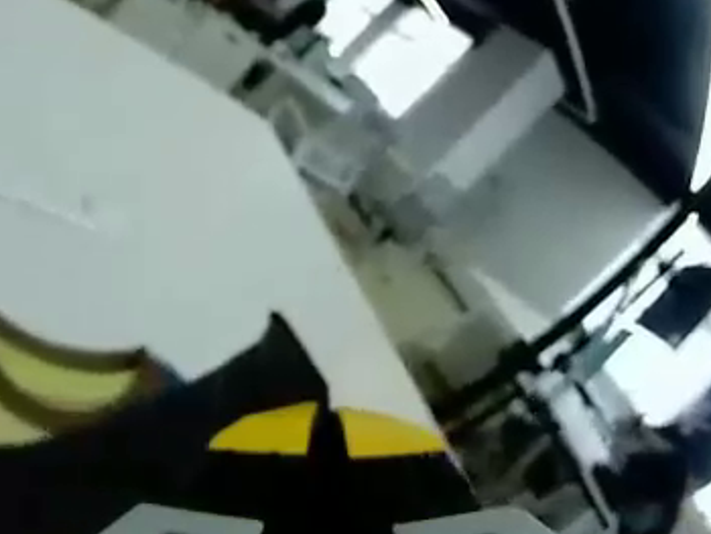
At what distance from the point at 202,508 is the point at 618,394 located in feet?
13.84

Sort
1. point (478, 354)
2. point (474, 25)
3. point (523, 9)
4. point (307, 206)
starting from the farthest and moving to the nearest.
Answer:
point (474, 25) > point (523, 9) > point (478, 354) > point (307, 206)

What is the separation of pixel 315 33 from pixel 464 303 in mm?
3199

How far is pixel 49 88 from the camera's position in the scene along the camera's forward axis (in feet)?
1.29

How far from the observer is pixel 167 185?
1.579 feet

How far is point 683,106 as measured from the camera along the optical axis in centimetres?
263.0

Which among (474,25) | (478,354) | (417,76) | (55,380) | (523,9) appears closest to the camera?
(55,380)

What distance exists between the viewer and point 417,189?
3.45 m

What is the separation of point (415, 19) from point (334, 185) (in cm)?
455.5

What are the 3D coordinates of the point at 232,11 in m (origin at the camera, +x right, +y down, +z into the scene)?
(-0.657, -1.387, 1.983)

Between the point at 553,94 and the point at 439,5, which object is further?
the point at 439,5

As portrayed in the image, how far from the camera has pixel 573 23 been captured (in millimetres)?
2914

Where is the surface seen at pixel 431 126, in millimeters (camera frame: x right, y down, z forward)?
(779, -1388, 4124)

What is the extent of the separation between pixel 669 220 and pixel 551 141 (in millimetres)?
4425

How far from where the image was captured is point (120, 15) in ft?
5.21

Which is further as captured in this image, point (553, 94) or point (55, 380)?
point (553, 94)

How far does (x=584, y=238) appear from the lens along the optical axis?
4.04 m

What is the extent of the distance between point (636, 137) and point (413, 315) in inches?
118.93

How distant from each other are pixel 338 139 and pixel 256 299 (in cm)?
184.7

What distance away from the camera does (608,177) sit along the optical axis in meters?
4.02

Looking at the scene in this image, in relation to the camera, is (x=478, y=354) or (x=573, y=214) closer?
(x=478, y=354)

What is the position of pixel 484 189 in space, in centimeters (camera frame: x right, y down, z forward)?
(153.1, -88.5, 488.4)

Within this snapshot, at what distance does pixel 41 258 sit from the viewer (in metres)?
0.27
